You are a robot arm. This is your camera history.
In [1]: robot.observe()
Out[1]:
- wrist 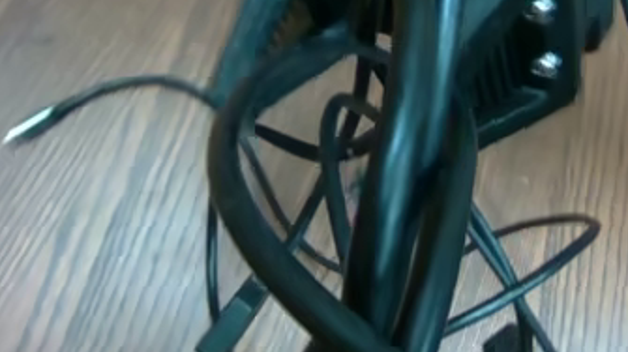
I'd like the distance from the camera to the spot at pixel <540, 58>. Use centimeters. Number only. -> 16.3
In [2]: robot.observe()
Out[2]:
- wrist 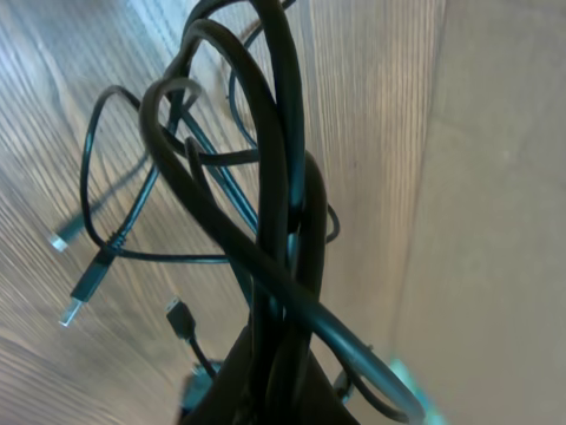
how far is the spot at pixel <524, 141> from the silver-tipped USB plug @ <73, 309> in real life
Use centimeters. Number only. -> 50.8
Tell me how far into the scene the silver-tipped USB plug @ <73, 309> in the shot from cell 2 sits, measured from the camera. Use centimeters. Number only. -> 41.0
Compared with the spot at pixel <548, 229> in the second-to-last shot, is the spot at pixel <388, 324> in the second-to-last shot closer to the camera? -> yes
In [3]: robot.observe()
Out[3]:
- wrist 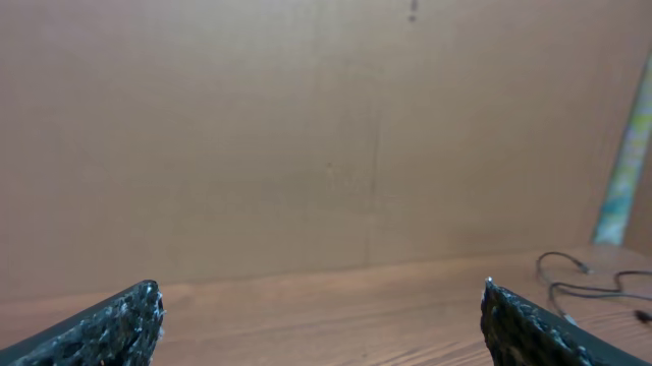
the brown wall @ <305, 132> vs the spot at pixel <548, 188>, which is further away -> spot at pixel <548, 188>
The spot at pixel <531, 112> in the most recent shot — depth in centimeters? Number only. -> 76.6
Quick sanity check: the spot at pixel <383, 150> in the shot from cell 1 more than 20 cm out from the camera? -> no
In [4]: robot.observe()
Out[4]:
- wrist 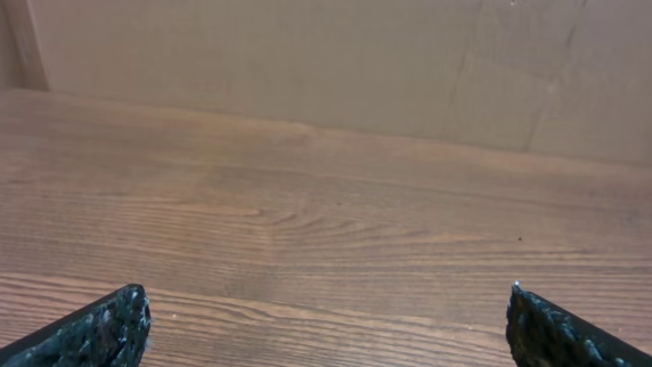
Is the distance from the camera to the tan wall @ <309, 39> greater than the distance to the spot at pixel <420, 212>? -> yes
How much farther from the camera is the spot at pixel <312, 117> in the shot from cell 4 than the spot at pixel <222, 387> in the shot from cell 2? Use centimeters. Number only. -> 55.6
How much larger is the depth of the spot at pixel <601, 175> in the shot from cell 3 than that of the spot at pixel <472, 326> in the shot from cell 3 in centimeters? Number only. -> 32.4
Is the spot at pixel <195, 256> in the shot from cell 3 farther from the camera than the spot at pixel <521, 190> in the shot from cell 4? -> yes
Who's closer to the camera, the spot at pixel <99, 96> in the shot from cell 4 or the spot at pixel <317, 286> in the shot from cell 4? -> spot at pixel <317, 286> in the shot from cell 4
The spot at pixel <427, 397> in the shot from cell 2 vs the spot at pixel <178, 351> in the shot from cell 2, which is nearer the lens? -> spot at pixel <178, 351> in the shot from cell 2
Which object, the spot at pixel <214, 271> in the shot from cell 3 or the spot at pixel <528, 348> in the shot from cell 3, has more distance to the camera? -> spot at pixel <214, 271> in the shot from cell 3
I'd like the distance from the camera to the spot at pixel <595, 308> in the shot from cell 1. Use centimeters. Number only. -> 40.4
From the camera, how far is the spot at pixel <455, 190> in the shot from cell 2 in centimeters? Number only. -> 51.7
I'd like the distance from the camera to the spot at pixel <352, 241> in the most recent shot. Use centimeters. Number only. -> 37.4
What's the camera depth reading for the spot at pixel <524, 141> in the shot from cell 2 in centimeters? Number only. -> 39.5
